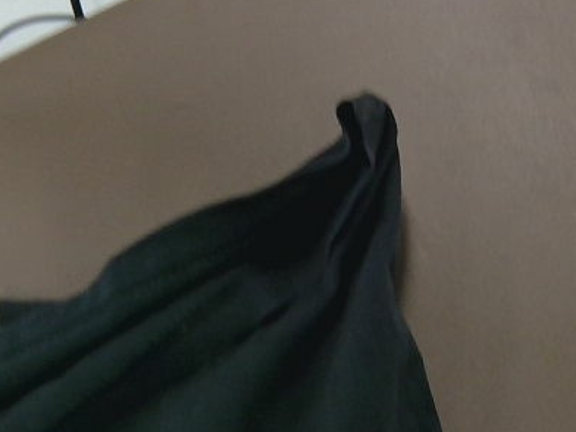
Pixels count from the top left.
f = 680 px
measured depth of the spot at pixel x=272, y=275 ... 282 mm
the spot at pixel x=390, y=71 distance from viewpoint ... 294 mm
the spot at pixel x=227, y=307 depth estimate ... 278 mm
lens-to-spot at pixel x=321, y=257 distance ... 279 mm
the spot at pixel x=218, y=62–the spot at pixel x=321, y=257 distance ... 108 mm
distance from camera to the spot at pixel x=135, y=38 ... 338 mm
